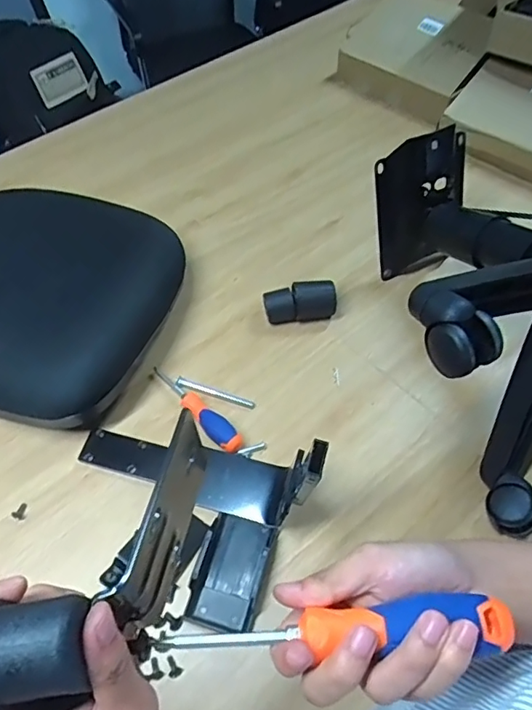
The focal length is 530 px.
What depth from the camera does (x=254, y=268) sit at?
35.91 inches

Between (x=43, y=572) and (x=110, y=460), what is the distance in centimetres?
15.7

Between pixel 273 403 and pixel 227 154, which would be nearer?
pixel 273 403

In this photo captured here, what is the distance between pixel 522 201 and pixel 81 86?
3.547 feet

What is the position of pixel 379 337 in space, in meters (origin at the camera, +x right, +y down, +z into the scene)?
(0.179, -0.028, 0.837)

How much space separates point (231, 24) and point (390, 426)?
219.9 cm

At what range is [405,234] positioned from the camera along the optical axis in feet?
2.687

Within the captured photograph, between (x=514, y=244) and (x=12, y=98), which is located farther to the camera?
(x=12, y=98)

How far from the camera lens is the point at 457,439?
28.29 inches

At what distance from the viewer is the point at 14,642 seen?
0.200m

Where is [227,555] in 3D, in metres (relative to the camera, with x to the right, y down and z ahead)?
(-0.047, 0.244, 0.644)

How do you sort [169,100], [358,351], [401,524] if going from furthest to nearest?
[169,100]
[358,351]
[401,524]

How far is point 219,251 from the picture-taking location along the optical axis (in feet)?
3.206

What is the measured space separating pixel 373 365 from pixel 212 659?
1.471 ft

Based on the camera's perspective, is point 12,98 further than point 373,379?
Yes

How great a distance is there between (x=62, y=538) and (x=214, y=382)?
0.986ft

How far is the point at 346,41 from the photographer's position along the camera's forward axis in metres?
1.500

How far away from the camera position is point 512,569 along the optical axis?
320 millimetres

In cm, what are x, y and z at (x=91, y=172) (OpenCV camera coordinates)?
(-35.4, -37.1, 107.5)

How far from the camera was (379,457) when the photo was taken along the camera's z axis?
715mm

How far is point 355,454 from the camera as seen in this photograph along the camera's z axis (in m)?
0.718

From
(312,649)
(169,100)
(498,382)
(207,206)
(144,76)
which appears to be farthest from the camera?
(144,76)

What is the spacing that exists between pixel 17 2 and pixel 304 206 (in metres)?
0.994
